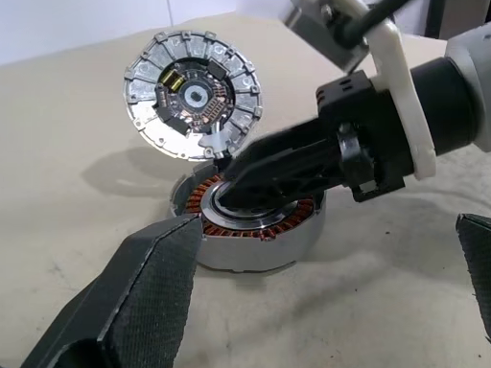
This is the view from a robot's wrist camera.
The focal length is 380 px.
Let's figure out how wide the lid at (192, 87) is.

3.3 in

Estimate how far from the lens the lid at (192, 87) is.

9.8 in

